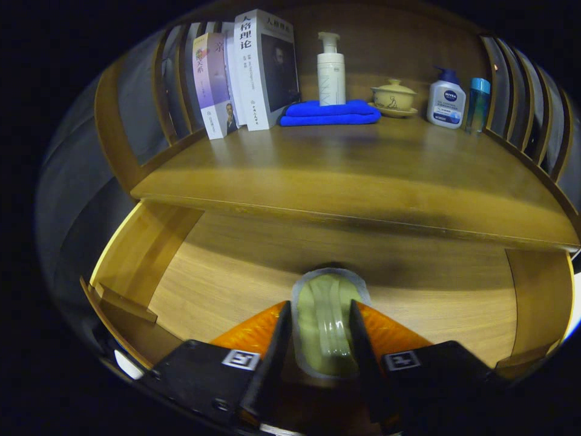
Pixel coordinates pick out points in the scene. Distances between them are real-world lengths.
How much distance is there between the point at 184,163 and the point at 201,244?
128 mm

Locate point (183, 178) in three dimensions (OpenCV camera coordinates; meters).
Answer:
(-0.115, -0.048, 0.184)

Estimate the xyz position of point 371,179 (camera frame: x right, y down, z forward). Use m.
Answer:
(0.054, -0.031, 0.125)

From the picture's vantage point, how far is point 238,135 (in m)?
0.254

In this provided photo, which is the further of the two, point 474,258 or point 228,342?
point 474,258

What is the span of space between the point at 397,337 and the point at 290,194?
0.115m

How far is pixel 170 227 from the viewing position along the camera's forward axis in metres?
0.249

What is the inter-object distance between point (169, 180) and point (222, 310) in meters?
0.171

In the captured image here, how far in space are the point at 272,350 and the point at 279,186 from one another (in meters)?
0.113

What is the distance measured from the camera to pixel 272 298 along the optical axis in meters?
0.186

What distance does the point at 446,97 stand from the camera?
175 millimetres

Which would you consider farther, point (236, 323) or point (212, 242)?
point (212, 242)

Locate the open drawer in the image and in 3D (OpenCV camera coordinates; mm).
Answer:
[224, 284], at (-78, 85, 208)

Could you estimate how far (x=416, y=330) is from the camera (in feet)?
0.417

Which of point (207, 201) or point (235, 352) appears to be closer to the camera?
point (235, 352)

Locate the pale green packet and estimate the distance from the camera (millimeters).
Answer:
(321, 315), 125 millimeters

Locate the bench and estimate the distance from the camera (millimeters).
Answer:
(357, 175), 131 millimeters

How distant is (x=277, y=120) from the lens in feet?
0.861

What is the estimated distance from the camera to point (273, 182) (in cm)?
14.1

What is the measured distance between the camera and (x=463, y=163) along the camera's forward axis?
12.9 centimetres
